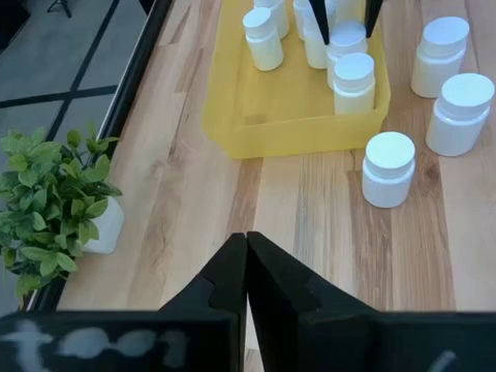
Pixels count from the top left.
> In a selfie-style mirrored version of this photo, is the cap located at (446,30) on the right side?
No.
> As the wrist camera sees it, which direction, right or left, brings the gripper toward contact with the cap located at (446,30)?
Right.
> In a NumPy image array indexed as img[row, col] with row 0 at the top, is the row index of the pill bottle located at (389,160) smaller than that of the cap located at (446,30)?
No.
